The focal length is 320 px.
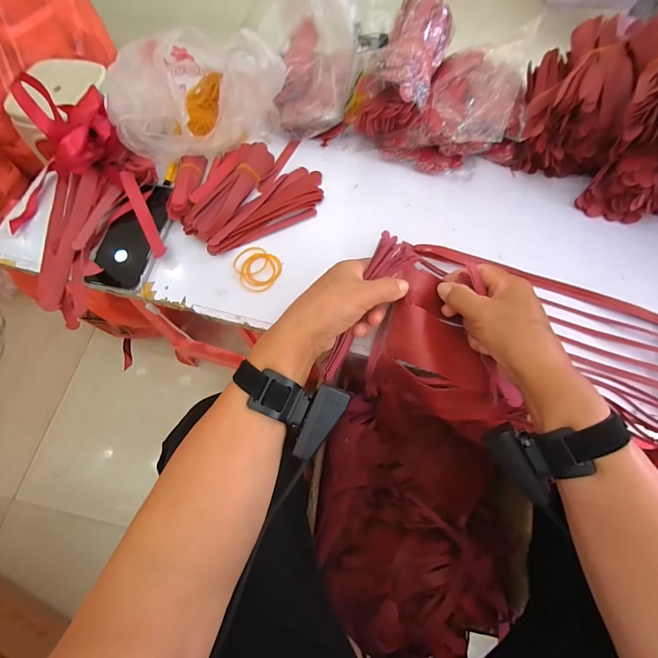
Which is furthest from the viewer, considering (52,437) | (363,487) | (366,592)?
(52,437)

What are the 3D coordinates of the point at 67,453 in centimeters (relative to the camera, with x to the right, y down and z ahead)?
(-62.7, 29.8, 77.5)

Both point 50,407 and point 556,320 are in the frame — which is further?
point 50,407

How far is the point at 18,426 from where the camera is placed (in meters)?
0.871

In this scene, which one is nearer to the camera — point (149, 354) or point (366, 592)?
point (366, 592)

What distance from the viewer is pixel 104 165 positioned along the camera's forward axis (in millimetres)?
442

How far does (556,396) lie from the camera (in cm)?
26.1

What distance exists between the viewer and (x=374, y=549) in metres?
0.510

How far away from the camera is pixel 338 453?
628 mm

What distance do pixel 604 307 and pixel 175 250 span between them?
0.536 m

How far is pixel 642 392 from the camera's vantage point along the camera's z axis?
34.2 cm

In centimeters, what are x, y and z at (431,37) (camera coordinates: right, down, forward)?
(12.8, -36.4, 40.4)

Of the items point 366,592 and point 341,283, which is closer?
point 341,283

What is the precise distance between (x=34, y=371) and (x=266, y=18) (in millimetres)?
1027

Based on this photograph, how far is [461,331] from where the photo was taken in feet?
1.176

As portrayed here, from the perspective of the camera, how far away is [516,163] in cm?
44.6

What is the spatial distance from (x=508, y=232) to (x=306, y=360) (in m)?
0.322

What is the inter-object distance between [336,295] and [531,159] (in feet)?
1.167

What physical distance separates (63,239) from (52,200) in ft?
0.336

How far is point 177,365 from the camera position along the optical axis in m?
0.891

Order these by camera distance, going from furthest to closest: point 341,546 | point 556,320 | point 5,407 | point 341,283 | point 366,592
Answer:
point 5,407 → point 341,546 → point 366,592 → point 556,320 → point 341,283

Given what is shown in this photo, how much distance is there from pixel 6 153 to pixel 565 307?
1.369 m

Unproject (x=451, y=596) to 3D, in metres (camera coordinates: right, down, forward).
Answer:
(0.171, 0.372, 0.450)
